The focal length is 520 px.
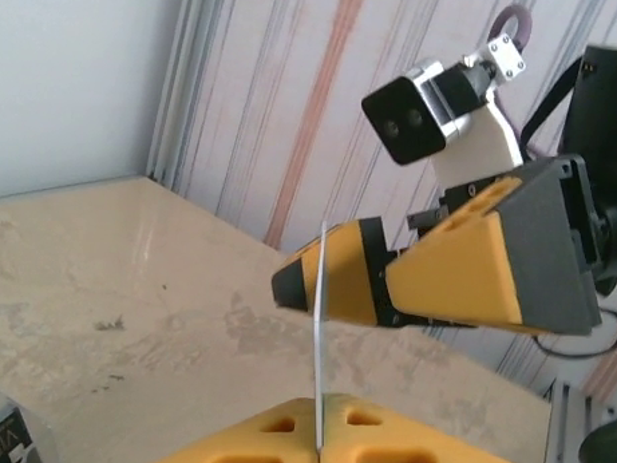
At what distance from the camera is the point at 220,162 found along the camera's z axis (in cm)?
90.3

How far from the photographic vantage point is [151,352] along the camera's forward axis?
51.4 centimetres

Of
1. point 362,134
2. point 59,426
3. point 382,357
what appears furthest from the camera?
point 362,134

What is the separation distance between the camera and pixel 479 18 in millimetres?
669

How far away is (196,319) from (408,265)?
453mm

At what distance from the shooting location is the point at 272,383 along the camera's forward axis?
1.730 ft

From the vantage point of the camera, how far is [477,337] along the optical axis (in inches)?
29.74

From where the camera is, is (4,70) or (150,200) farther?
(150,200)

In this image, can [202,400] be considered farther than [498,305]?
Yes

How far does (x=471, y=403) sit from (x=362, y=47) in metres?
0.501

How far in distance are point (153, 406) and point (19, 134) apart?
50.9 cm

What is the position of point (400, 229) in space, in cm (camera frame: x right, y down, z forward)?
(13.8, -0.3, 78.0)

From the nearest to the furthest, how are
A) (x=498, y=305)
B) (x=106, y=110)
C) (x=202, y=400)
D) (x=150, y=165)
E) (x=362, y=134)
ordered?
(x=498, y=305)
(x=202, y=400)
(x=362, y=134)
(x=106, y=110)
(x=150, y=165)

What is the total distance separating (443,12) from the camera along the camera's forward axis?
0.688 metres

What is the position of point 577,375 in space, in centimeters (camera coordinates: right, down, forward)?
(36.7, 19.6, 70.3)

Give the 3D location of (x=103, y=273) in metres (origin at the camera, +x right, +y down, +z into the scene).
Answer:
(-0.237, 0.049, 0.605)

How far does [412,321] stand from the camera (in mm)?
290

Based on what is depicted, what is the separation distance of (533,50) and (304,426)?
27.02 inches

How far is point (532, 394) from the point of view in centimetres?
66.5

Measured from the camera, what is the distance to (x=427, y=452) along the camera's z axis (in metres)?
0.070

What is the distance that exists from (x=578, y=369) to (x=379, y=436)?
738 millimetres

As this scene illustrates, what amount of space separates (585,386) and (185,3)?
0.833m
